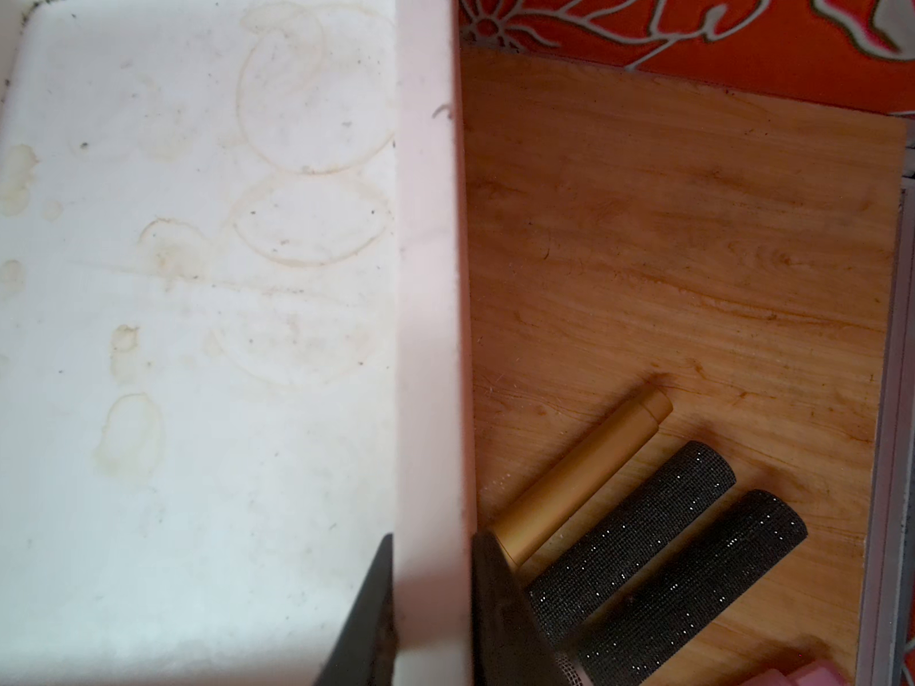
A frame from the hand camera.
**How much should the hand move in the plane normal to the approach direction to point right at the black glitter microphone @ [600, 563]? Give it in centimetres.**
To line the gripper up with the black glitter microphone @ [600, 563] in its own frame, it should move 12.4 centimetres to the right and 19.5 centimetres down.

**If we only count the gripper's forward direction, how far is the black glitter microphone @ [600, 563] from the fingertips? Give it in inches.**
The black glitter microphone @ [600, 563] lies ahead of the gripper tips, along the gripper axis, by 5.3 inches.

